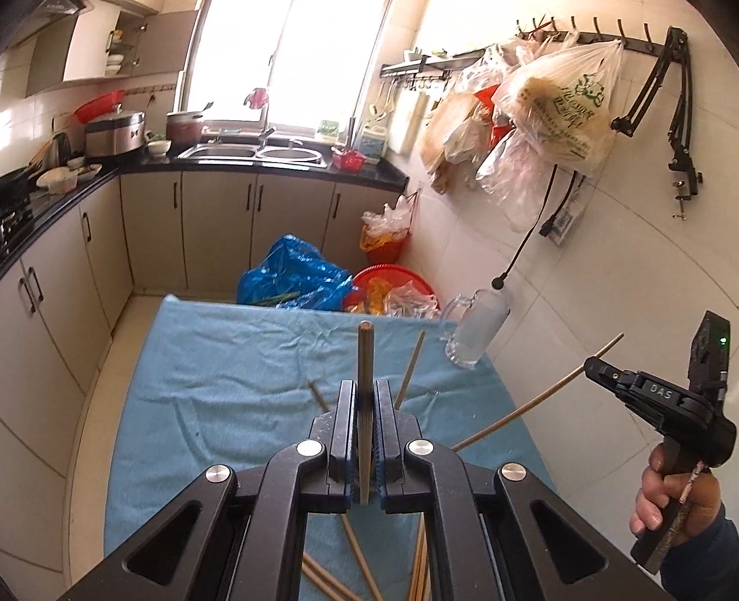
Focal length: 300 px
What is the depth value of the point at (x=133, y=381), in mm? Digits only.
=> 348
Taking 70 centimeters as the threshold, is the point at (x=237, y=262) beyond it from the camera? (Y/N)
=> Y
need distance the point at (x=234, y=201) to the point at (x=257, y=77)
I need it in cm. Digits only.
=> 90.9
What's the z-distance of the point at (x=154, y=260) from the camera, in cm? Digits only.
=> 129.4
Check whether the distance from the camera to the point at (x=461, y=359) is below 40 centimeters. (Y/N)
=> N
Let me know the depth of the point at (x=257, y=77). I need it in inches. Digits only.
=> 53.2
